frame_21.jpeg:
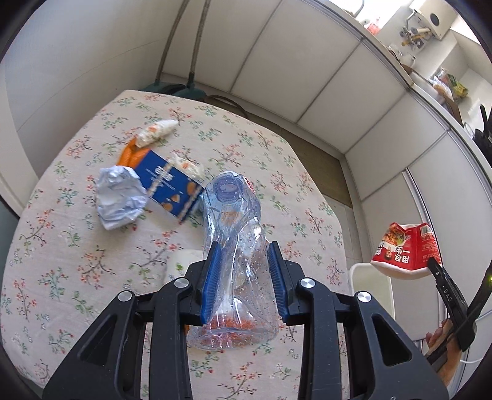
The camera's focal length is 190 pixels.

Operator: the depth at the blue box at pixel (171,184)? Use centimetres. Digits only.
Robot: 24.6
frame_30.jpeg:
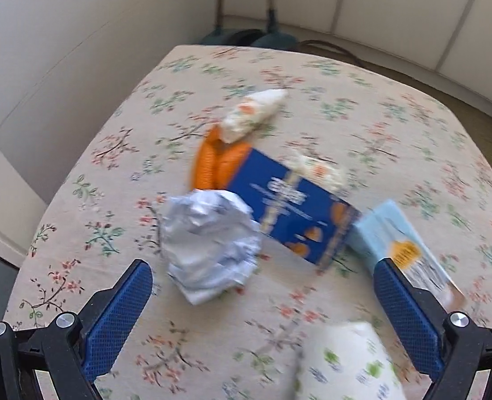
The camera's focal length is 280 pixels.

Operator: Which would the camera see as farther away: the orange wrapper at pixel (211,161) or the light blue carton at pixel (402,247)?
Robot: orange wrapper
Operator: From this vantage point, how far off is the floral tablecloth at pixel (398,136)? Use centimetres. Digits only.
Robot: 28.8
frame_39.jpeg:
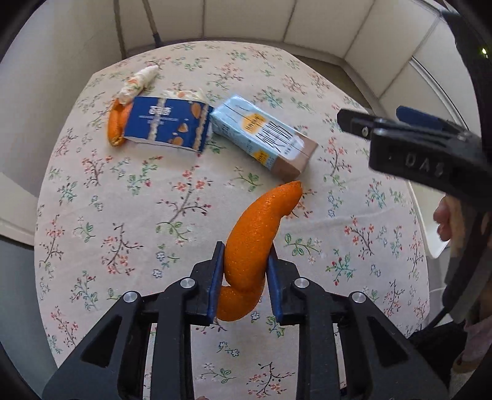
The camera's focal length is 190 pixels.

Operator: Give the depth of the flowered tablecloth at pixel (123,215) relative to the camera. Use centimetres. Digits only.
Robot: 17.3
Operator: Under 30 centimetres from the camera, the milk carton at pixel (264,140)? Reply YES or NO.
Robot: YES
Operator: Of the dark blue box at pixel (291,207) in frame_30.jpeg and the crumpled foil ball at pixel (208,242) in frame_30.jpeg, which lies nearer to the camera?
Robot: crumpled foil ball
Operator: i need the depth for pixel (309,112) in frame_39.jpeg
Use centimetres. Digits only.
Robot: 26.4
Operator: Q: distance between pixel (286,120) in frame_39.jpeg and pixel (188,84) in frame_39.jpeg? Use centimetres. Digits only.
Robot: 15.6
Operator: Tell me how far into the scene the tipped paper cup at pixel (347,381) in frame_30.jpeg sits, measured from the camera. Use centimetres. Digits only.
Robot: 14.2
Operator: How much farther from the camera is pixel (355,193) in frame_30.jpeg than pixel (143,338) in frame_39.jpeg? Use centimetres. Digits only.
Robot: 20.0
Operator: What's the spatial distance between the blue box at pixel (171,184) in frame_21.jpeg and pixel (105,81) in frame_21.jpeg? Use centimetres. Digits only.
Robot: 50.3
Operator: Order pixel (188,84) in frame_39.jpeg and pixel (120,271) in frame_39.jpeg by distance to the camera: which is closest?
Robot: pixel (120,271) in frame_39.jpeg
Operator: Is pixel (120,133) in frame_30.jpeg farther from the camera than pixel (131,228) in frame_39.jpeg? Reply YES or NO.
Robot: YES
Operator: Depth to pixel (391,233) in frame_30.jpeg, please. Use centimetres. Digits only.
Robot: 20.1
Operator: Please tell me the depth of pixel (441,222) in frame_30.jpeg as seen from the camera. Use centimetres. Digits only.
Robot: 24.1
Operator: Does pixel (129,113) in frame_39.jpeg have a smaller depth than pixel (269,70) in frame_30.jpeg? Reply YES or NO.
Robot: YES
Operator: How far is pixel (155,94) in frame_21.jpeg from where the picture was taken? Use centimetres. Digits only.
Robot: 36.3
